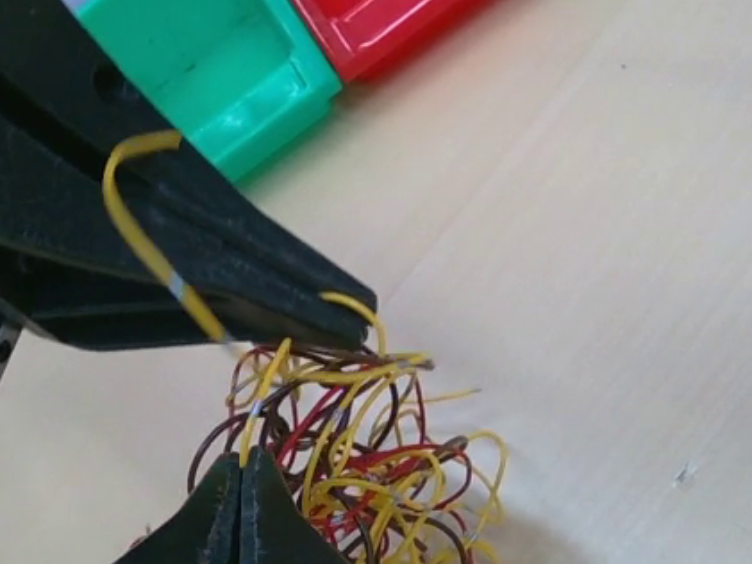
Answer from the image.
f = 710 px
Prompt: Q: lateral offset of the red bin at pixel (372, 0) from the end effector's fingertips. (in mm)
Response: Right by 57mm.

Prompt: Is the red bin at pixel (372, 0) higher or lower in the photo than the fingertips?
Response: Higher.

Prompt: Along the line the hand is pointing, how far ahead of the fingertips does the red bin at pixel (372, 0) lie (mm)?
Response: 285mm.

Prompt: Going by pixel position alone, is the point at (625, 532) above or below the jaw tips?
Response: Below.

